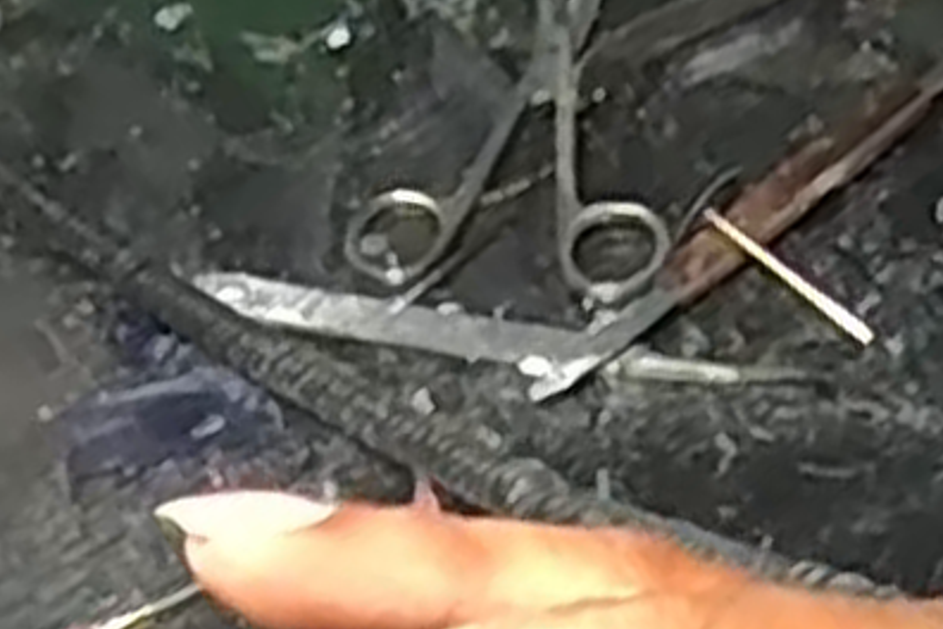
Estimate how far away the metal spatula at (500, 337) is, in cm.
39.4
